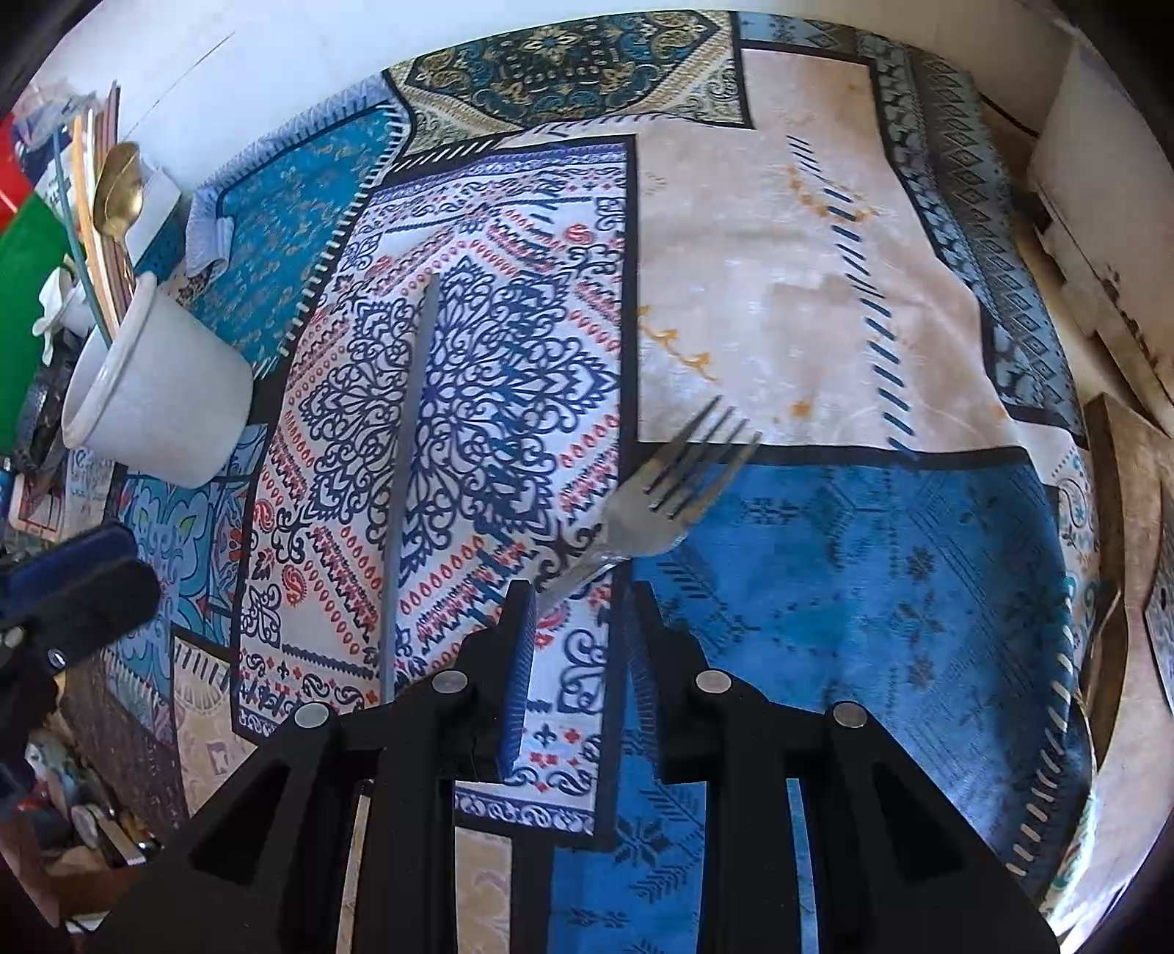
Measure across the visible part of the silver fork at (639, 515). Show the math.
True size: about 2.6 cm
Endpoints: (616, 490), (671, 548)
Size in pixels = sqrt((671 - 616)^2 + (548 - 490)^2) = 80 px
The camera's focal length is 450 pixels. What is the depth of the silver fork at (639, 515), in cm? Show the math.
Distance from the camera = focal length * true size / size in pixels = 450 * 2.6 / 80 = 14.6 cm
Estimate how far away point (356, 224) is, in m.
0.225
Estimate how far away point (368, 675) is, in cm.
14.4
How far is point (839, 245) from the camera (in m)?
0.160
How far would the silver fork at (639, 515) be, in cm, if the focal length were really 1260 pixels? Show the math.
Distance from the camera = focal length * true size / size in pixels = 1260 * 2.6 / 80 = 41.0 cm
